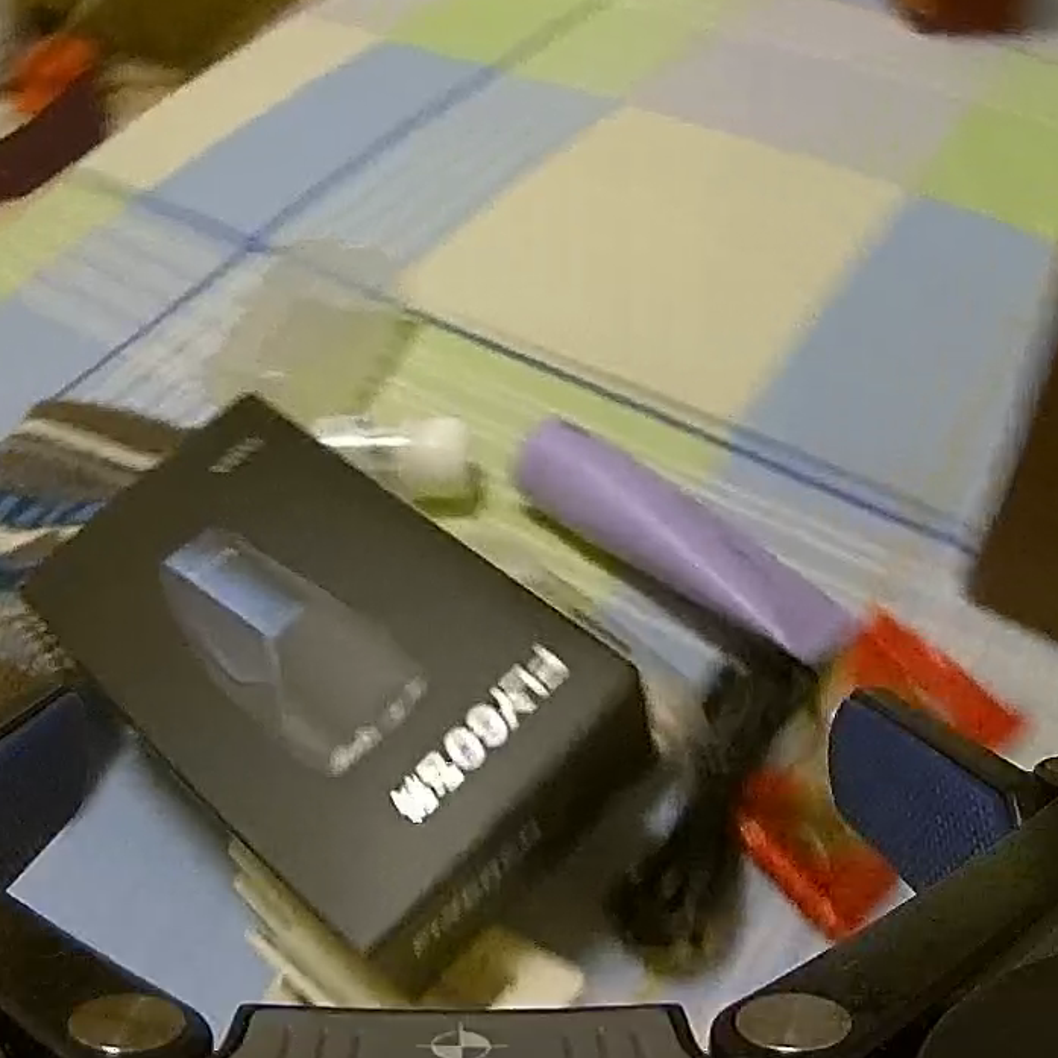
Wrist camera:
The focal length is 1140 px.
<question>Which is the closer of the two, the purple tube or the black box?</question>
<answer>The black box</answer>
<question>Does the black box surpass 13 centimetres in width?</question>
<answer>No</answer>
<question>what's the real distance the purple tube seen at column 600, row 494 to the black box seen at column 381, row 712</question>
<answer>13.0 centimetres</answer>
